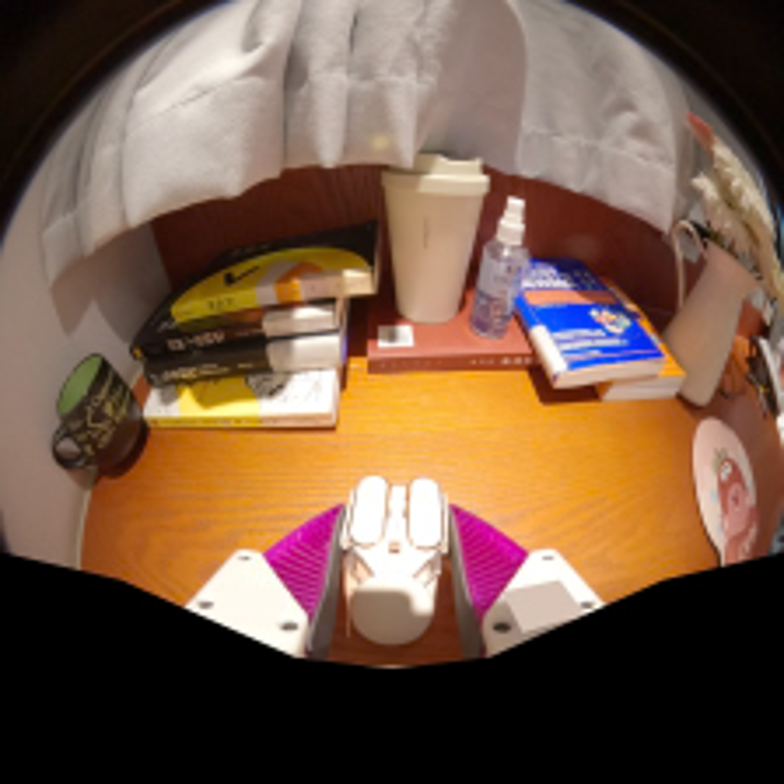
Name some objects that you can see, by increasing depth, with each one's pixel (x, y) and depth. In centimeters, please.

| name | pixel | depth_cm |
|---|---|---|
| clear spray bottle | [502, 264] | 22.7 |
| yellow and black book | [337, 264] | 24.4 |
| blue book | [579, 330] | 25.4 |
| red book | [397, 344] | 28.1 |

